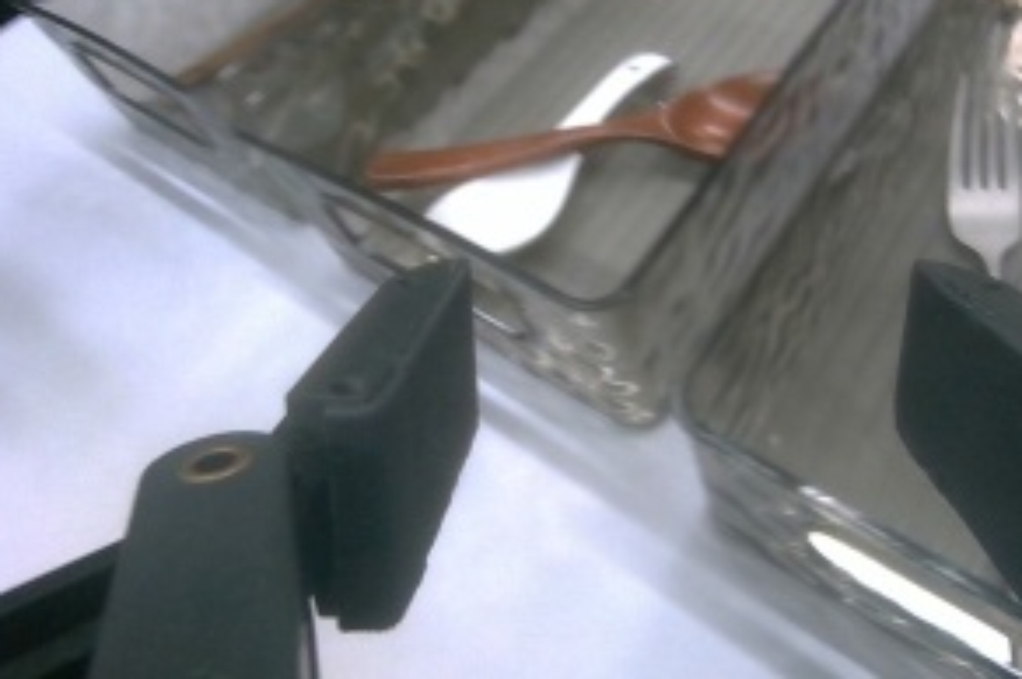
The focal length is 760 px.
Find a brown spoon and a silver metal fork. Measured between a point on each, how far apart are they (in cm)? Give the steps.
Brown spoon: pixel (694, 124), depth ≈ 28.6 cm
Silver metal fork: pixel (981, 131), depth ≈ 28.6 cm
Offset across the image ≈ 10.8 cm
Depth offset = 28.6 - 28.6 = 0.0 cm
Total distance = √(offset across the image² + depth offset²) = √(10.8² + 0.0²) = 10.8 cm
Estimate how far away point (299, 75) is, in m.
0.281
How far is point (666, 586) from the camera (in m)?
0.212
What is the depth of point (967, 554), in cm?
20.4
